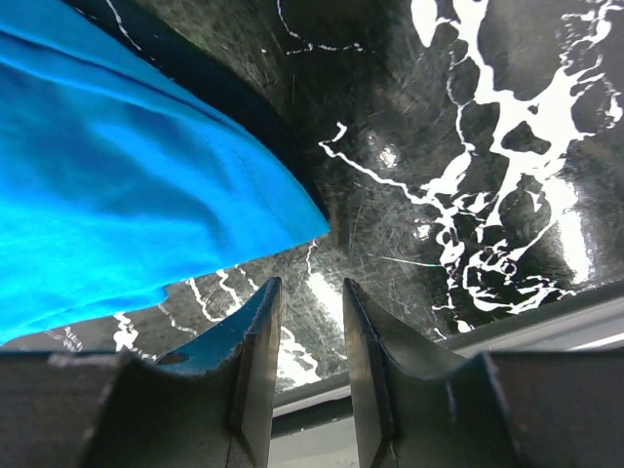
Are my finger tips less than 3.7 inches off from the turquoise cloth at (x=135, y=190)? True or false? true
